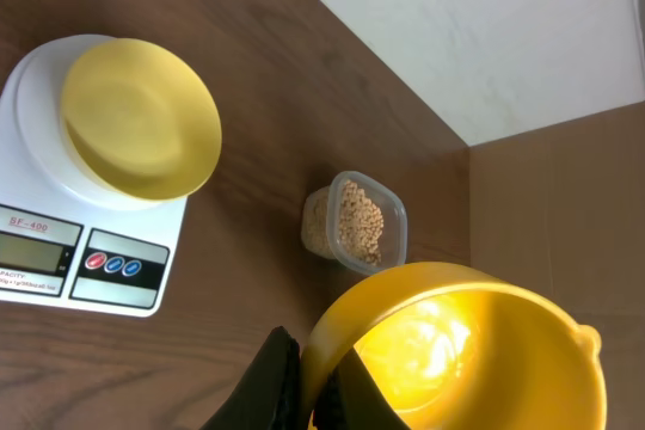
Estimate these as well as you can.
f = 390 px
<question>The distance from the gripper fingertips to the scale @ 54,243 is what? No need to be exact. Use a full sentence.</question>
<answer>Distance from the claw tips to the scale is estimated at 10 in.</answer>
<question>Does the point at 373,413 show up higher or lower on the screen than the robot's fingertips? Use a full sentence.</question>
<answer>In the photo, the point at 373,413 appears lower than the robot's fingertips.</answer>
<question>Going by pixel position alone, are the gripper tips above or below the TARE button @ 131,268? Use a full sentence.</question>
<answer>The gripper tips appear below the TARE button @ 131,268 in the image.</answer>
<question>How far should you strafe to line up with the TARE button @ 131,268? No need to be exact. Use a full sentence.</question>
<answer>Lining my fingers up with the TARE button @ 131,268 takes a sideways move of 6 in left.</answer>
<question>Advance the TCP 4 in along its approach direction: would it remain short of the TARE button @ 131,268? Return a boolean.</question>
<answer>True</answer>
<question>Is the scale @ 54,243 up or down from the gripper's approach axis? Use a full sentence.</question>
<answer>To aim directly at the scale @ 54,243, the end effector must shift, in its own frame, down.</answer>
